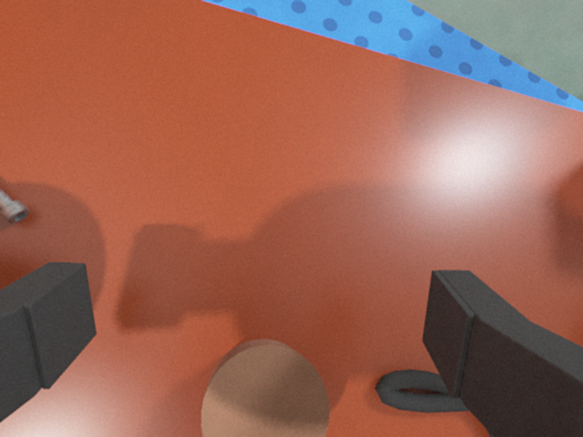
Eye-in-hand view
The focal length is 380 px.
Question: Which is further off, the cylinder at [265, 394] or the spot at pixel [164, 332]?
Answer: spot at pixel [164, 332]

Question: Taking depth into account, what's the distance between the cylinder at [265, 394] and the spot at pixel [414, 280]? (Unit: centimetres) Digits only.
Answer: 8.0

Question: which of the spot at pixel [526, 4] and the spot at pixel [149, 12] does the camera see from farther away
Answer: spot at pixel [526, 4]

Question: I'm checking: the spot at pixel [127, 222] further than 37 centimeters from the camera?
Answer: no

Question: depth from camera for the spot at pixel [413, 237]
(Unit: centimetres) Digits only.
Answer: 16.7

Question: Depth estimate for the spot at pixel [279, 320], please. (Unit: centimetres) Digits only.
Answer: 15.0

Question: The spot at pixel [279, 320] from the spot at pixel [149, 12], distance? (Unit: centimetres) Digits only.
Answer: 14.8

